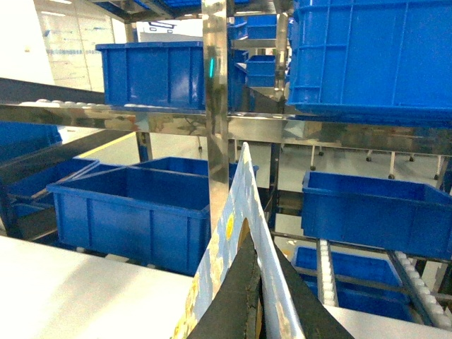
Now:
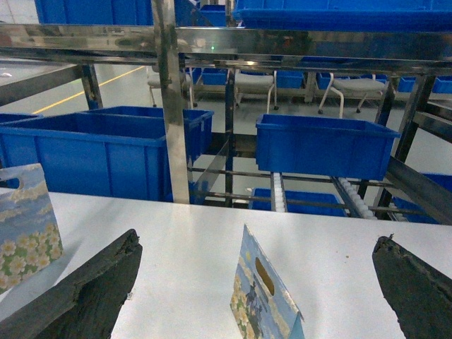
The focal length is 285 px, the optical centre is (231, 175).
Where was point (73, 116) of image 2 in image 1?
[124, 170]
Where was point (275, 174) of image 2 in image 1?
[322, 242]
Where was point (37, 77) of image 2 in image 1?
[98, 133]
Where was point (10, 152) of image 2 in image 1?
[64, 211]
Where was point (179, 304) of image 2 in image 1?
out of view
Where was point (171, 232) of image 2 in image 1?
hidden
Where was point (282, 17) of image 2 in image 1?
[340, 110]
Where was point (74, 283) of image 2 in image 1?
on the gripper
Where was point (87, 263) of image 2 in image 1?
on the gripper
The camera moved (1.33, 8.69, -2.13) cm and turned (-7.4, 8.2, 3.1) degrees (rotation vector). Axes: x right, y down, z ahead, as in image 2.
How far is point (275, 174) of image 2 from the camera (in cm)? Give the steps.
Match in image 1: (322, 242)
Lens distortion: small
Corrected for the turn = (322, 242) rotated by (7.4, -8.2, -3.1) degrees = (280, 199)
Shift in y = 199 - 174 = 25 px
Pixels from centre = 199 - 175 = 24 px
Depth = (focal length × move down - pixels from centre × move ahead) / shift = (285 × 8.69 - 24 × (-2.13)) / 25 = (2476.65 - (-51.12)) / 25 = 2527.77 / 25 = 101.1 cm
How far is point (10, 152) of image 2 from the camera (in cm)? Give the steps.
Match in image 1: (64, 211)
Lens distortion: small
Corrected for the turn = (64, 211) rotated by (7.4, -8.2, -3.1) degrees = (7, 187)
Shift in y = 187 - 152 = 35 px
Pixels from centre = 187 - 175 = 12 px
Depth = (focal length × move down - pixels from centre × move ahead) / shift = (285 × 8.69 - 12 × (-2.13)) / 35 = (2476.65 - (-25.56)) / 35 = 2502.21 / 35 = 71.5 cm
